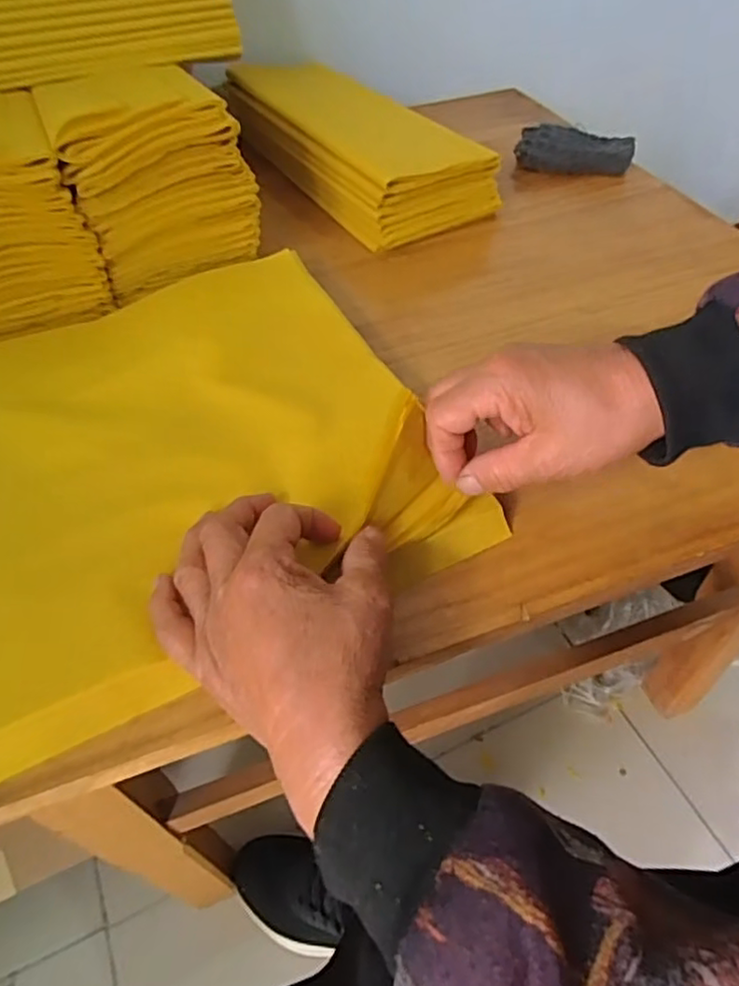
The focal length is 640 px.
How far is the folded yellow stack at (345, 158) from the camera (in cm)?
62.2
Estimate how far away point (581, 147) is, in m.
0.615
